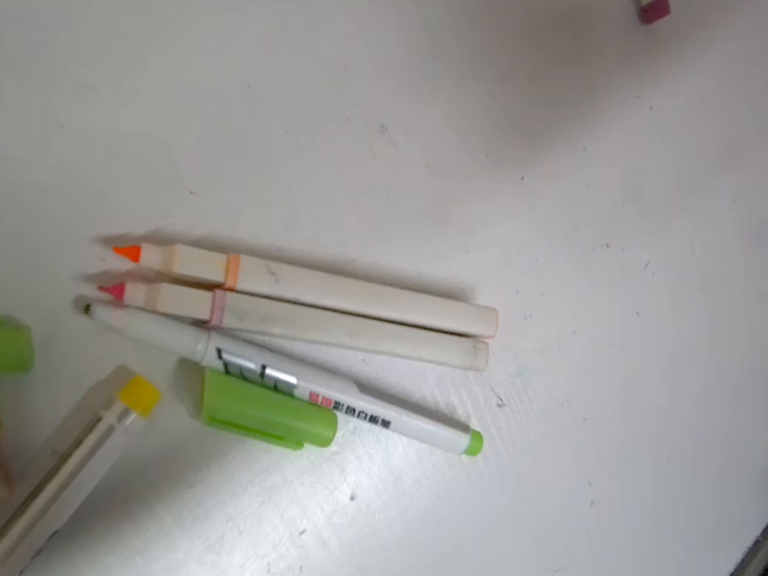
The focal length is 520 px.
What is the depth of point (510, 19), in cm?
19.3
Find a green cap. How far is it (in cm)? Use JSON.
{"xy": [245, 408], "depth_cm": 14.4}
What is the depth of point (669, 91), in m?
0.234
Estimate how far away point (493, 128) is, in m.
0.191
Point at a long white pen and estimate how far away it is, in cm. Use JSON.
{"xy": [209, 346], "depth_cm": 14.2}
